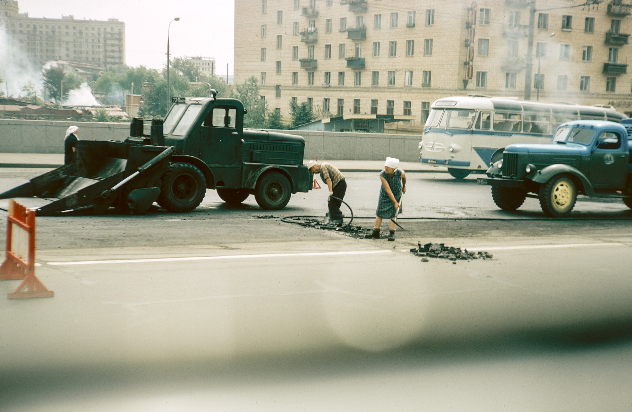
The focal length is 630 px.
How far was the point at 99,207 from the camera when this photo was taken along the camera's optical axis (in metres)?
11.5

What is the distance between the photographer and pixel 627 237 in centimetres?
1195

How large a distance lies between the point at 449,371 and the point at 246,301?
242cm

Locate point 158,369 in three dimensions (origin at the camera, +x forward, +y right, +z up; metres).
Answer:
(4.71, -1.18, -1.22)

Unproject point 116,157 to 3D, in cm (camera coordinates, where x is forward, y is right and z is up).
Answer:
(1232, -389, 95)

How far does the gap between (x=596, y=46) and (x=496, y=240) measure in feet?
210

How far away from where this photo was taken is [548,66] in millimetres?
66438

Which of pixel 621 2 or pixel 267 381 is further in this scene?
pixel 621 2

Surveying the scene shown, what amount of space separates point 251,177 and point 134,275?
251 inches

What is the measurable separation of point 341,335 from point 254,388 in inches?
52.9

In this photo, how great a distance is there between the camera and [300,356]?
5090 mm

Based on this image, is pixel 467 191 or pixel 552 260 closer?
pixel 552 260

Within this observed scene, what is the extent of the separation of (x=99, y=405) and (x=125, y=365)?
0.66m

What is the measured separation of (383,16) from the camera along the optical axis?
231ft

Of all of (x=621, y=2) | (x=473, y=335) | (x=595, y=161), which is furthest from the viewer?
(x=621, y=2)

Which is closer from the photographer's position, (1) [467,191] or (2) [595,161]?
(2) [595,161]

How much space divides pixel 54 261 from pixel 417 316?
15.2 ft

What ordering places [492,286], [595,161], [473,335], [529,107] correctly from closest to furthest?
[473,335] → [492,286] → [595,161] → [529,107]

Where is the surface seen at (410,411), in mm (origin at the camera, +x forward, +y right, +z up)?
(4184, 627, -1366)

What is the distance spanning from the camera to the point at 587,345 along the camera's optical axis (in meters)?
5.68

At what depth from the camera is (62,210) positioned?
11.4 metres

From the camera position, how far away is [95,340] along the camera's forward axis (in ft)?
17.1

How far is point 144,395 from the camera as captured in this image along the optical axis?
427 cm
